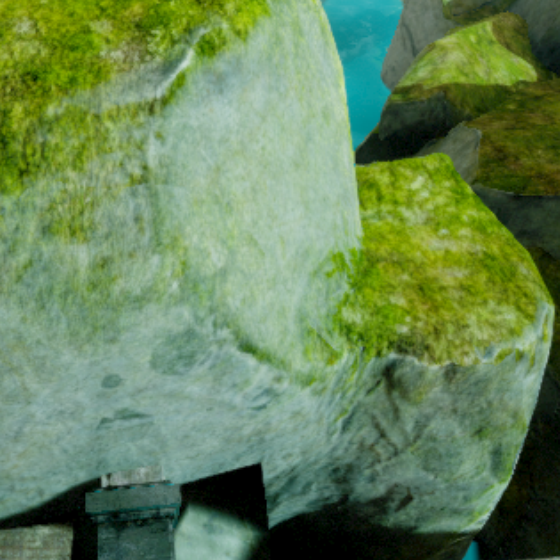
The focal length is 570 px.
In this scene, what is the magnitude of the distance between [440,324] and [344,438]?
0.89 metres

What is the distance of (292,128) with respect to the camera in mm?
2711

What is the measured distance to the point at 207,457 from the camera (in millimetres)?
3032

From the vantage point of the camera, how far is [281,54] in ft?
8.32

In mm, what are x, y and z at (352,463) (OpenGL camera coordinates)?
(434, -1146, -3666)

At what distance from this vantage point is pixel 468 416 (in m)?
3.48

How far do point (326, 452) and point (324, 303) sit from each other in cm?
104

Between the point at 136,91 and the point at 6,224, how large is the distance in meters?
0.67

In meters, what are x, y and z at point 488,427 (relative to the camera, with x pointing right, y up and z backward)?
(1.21, -0.87, -3.56)

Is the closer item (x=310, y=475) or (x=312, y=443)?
(x=312, y=443)

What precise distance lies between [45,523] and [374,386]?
1917mm

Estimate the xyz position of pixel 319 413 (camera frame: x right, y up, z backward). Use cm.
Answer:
(20, -75, -327)

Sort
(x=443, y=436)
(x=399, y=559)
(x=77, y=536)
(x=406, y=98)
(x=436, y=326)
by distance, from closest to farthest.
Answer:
(x=77, y=536) < (x=436, y=326) < (x=443, y=436) < (x=399, y=559) < (x=406, y=98)

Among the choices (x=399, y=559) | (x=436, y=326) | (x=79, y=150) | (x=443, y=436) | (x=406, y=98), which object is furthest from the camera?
(x=406, y=98)

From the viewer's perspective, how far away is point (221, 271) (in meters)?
2.36

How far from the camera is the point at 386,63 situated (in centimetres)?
2199

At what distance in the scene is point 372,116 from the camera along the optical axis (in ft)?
73.9

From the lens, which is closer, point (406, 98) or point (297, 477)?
point (297, 477)

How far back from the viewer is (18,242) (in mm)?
1939

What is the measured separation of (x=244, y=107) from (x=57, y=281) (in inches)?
41.3

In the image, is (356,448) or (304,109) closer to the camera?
(304,109)

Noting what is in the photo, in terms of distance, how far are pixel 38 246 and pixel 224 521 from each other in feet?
6.18

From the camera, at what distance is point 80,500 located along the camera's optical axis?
288cm
